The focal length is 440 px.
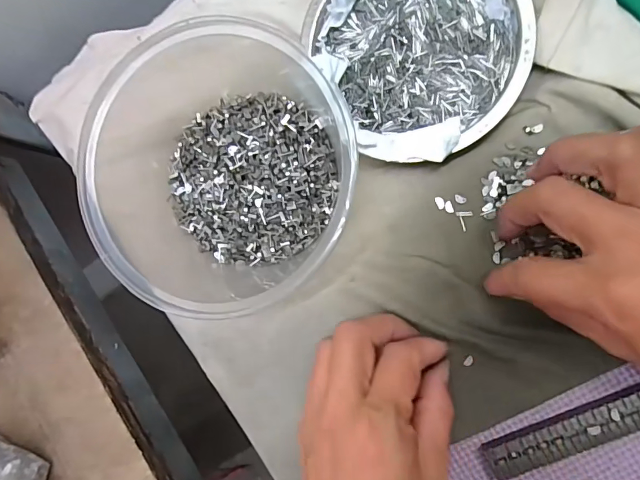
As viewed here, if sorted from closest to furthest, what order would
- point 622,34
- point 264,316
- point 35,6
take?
point 622,34, point 264,316, point 35,6

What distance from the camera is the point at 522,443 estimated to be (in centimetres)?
24.0

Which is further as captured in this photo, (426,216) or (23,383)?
(23,383)

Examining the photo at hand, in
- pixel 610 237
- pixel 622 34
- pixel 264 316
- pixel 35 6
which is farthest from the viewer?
pixel 35 6

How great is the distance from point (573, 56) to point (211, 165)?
20.1 centimetres

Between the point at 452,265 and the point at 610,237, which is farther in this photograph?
the point at 452,265

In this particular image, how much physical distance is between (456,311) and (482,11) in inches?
6.62

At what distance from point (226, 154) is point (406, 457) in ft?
0.592

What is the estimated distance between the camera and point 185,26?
0.209 m

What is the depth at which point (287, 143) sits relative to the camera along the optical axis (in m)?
0.254

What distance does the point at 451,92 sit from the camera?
0.813 ft

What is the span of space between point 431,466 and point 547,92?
0.198 meters

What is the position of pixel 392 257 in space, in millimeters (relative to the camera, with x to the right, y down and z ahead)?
(42, 10, 259)

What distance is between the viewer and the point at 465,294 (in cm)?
25.0

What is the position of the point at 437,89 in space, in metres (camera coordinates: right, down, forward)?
(0.067, -0.086, 0.249)

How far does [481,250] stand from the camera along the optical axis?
0.818ft

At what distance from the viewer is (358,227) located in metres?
0.265

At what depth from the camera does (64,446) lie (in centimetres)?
28.0

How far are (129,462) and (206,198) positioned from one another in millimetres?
165

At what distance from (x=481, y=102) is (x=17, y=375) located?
1.086 feet

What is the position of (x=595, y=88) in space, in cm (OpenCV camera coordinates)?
(13.9, -7.7, 22.1)

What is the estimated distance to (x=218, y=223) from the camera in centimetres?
26.5

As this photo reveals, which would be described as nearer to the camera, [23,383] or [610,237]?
[610,237]
